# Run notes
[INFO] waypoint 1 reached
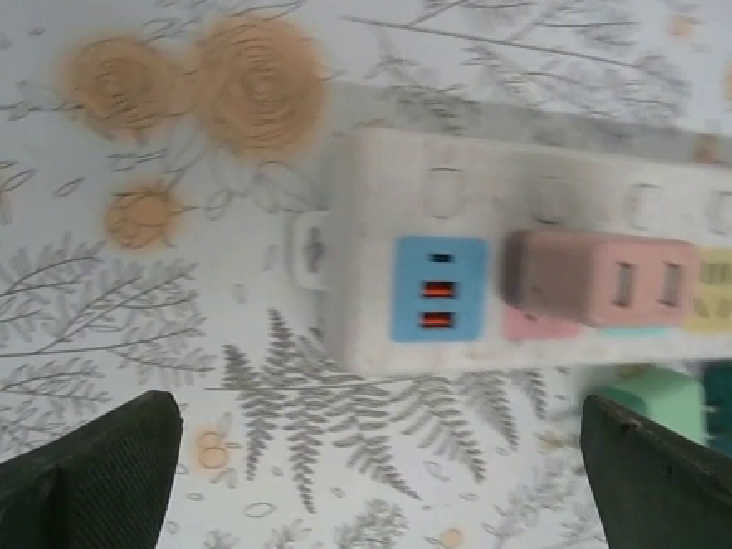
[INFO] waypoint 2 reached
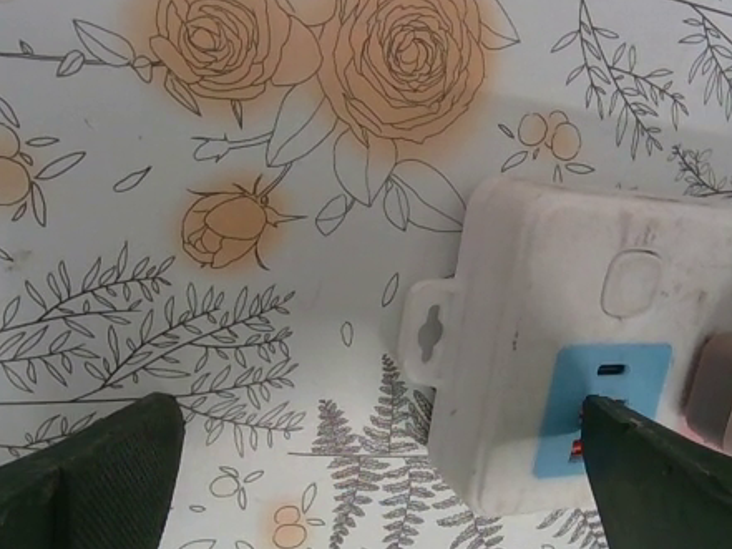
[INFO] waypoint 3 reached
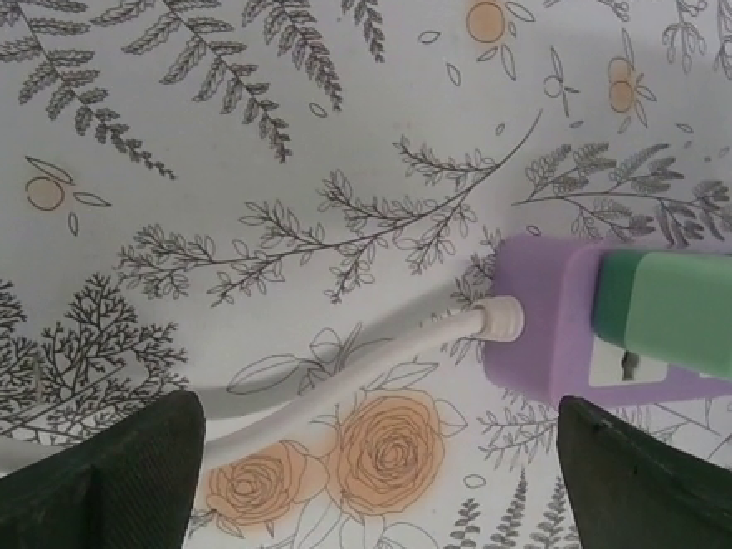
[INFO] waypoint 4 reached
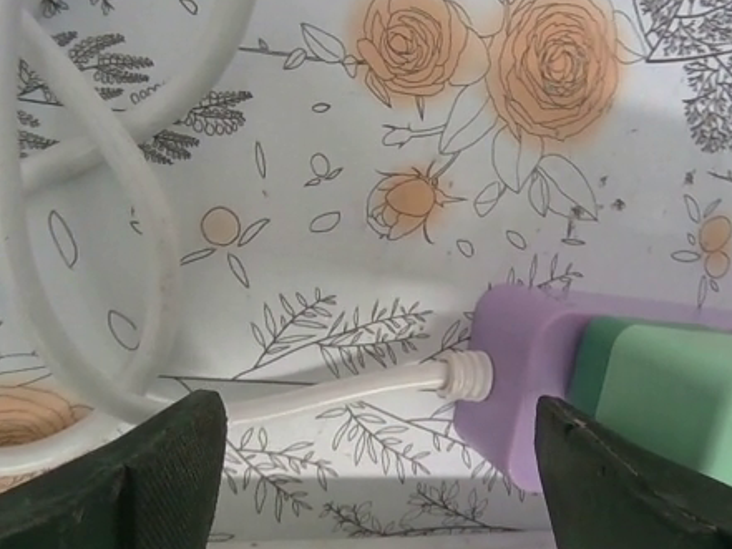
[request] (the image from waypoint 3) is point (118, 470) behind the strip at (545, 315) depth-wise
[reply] no
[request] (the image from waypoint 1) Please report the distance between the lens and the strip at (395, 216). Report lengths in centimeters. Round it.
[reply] 20 cm
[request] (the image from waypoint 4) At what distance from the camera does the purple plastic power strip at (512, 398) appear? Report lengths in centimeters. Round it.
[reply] 16 cm
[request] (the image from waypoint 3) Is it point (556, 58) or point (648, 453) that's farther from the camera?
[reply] point (556, 58)
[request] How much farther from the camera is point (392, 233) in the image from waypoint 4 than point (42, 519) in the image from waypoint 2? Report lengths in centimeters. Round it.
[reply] 8 cm
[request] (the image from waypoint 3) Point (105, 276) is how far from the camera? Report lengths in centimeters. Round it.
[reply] 15 cm
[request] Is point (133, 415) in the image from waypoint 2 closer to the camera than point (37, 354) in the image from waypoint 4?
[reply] yes
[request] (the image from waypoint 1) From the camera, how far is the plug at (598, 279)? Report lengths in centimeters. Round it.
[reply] 18 cm
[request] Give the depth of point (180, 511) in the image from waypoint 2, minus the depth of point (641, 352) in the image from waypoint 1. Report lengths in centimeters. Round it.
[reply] -9 cm
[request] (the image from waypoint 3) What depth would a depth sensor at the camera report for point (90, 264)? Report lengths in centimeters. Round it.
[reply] 15 cm
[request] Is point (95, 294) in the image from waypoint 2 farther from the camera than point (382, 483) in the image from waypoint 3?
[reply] no
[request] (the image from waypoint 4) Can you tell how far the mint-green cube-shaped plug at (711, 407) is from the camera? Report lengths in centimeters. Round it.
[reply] 12 cm
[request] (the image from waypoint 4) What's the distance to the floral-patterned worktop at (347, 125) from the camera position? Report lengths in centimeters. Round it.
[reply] 16 cm
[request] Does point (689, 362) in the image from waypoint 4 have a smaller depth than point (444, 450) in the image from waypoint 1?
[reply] yes
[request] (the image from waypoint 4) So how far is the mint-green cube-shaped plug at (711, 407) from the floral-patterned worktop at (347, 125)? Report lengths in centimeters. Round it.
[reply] 10 cm
